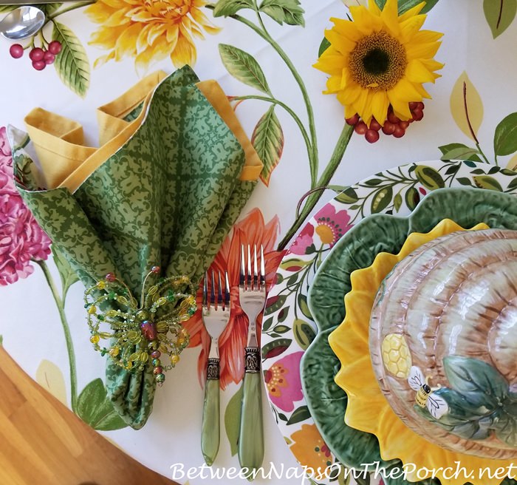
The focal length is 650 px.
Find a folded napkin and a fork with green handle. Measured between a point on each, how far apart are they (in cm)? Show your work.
Folded napkin: pixel (139, 194), depth ≈ 56.0 cm
Fork with green handle: pixel (252, 365), depth ≈ 58.7 cm
Offset in the image plane ≈ 17.9 cm
Depth offset = 58.7 - 56.0 = 2.7 cm
Straight-line distance = √(offset in the image plane² + depth offset²) = √(17.9² + 2.7²) = 18.1 cm
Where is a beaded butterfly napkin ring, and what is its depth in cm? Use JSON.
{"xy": [142, 321], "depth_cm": 55.3}
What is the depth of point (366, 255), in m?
0.57
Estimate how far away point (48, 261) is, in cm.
60.6
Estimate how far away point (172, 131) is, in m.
0.60
